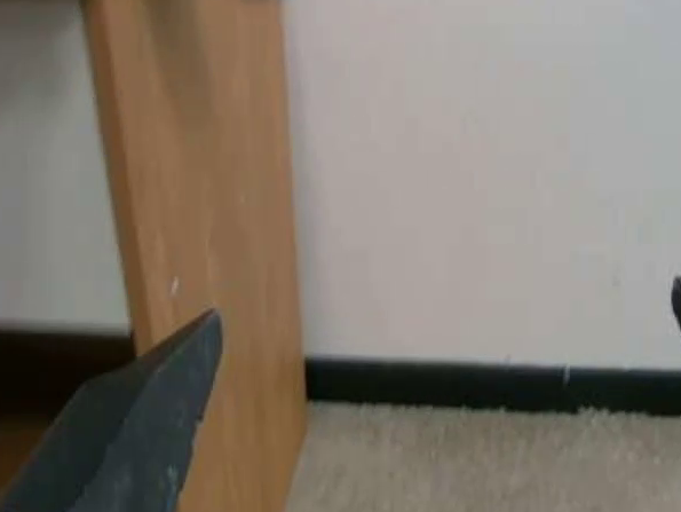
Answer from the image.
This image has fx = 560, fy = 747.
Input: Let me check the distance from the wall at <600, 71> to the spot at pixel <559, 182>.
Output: 11.1 cm
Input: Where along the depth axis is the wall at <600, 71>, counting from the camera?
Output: 62.5 cm
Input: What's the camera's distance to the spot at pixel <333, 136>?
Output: 69.3 cm
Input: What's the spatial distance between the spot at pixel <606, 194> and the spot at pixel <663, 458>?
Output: 28.4 cm
